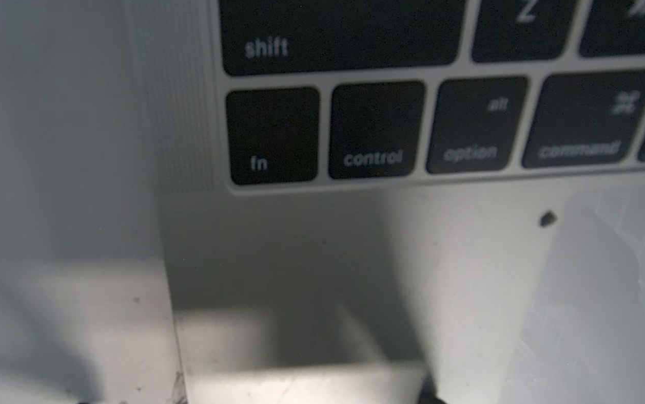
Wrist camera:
In camera coordinates, the point at (318, 75) has a depth of 2.4 in.
The straight-line distance between the point at (520, 173) and the point at (3, 17) is 4.0 in.
In camera coordinates, the point at (293, 133) has a depth of 2.6 in.
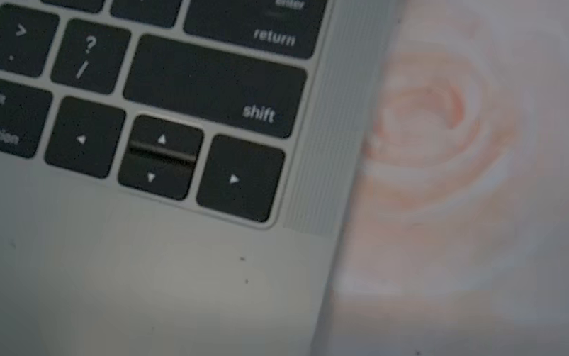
In camera coordinates, the point at (406, 95) has a depth of 4.9 in.
The straight-line distance between the point at (385, 224) and the point at (286, 106) is 1.3 in.
In camera coordinates, the point at (263, 240) has a depth of 4.2 in.
